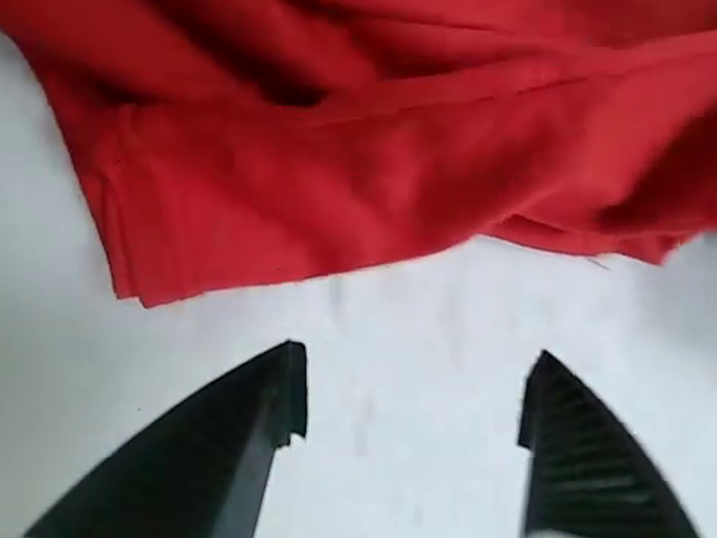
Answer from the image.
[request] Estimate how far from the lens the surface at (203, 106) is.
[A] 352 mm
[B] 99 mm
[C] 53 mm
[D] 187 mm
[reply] D
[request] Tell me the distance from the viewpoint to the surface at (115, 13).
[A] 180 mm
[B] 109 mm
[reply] A
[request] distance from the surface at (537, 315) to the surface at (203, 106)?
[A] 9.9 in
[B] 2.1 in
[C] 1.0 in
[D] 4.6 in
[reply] D
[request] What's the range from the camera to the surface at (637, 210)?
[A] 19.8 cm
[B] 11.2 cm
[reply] A
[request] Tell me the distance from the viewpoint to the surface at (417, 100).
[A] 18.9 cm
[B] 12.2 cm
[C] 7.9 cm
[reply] A
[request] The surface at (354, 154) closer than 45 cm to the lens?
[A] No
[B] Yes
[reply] B
